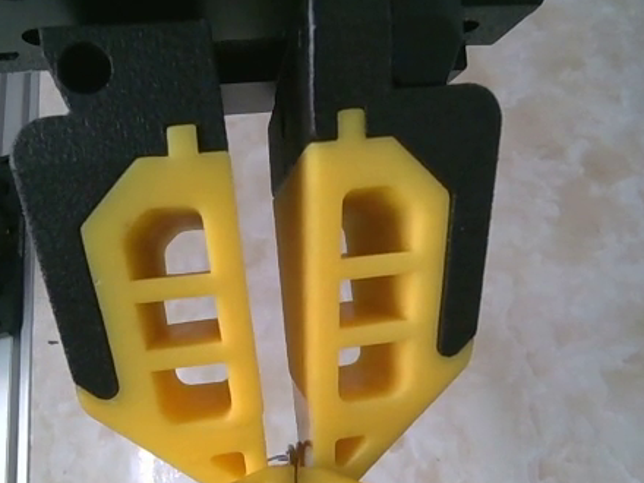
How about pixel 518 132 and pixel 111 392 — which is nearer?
pixel 111 392

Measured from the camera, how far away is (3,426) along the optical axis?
0.451 meters

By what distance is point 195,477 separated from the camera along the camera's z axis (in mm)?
89

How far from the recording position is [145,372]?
3.19 inches

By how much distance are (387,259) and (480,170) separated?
18 mm

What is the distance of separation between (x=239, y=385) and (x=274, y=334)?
37.5 centimetres

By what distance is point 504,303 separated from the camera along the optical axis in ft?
1.435

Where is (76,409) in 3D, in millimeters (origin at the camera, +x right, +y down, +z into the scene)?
(-199, 136, 449)

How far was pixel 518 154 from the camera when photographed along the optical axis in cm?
49.7

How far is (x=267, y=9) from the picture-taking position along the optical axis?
0.082 meters

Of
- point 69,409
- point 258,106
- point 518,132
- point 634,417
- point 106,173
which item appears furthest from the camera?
point 518,132

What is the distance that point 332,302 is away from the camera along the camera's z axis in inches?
3.25

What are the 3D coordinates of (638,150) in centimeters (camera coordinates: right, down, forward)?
(25.7, -7.4, 48.1)

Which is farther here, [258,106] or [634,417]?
[634,417]

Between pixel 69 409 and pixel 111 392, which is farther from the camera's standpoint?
pixel 69 409

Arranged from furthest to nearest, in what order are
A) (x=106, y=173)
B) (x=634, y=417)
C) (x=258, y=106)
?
(x=634, y=417)
(x=258, y=106)
(x=106, y=173)

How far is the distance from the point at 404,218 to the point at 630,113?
49.3 cm

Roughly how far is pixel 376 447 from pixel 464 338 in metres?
0.023

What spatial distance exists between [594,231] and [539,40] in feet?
0.665

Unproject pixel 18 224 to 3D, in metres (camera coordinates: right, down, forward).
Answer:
(-0.293, -0.016, 0.542)

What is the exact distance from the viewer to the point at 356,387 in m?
0.092

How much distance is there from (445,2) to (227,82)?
4.9 cm

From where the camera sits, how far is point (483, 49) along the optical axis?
0.557m
